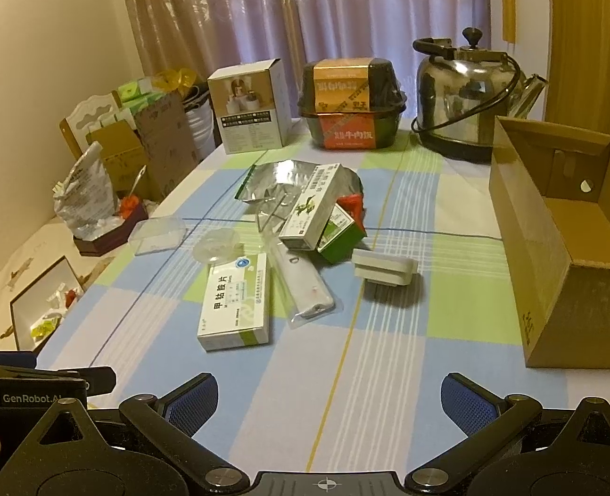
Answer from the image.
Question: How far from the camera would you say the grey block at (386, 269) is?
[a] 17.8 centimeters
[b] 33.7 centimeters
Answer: b

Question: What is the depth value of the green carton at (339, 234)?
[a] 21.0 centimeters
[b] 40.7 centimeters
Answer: b

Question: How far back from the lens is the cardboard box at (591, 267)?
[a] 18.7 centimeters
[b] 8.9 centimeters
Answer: a

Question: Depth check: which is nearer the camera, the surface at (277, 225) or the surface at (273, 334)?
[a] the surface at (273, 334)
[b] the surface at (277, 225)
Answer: a

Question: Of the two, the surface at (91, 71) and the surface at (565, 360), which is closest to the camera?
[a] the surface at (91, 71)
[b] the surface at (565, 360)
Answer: b

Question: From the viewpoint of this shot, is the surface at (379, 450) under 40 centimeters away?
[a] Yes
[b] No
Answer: a

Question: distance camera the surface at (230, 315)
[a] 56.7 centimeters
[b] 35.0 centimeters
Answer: b

